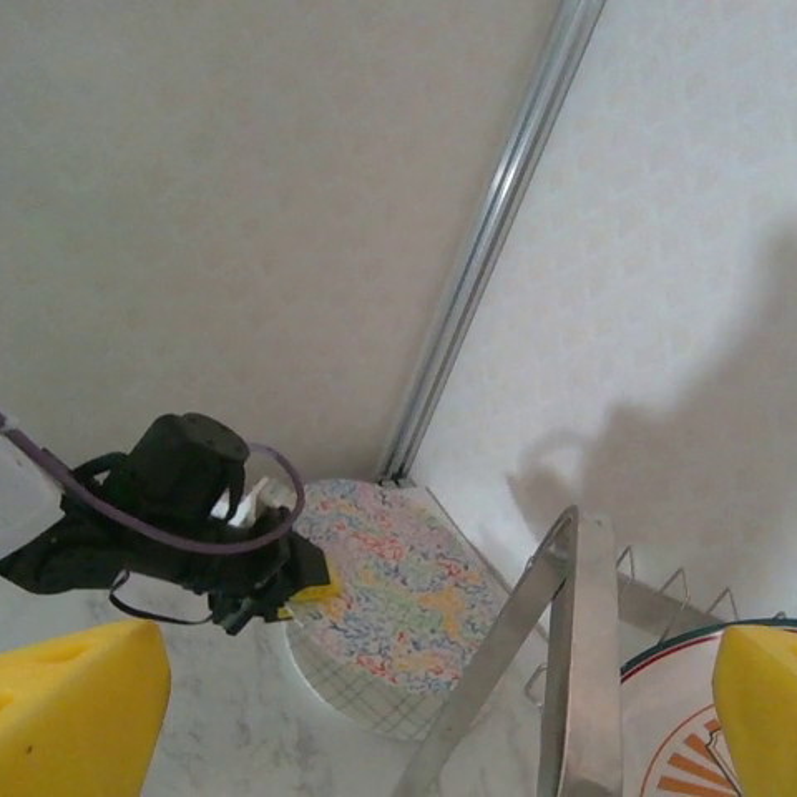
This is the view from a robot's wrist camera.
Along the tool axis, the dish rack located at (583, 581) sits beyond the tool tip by fourteen centimetres.
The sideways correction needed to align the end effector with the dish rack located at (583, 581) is six centimetres right.
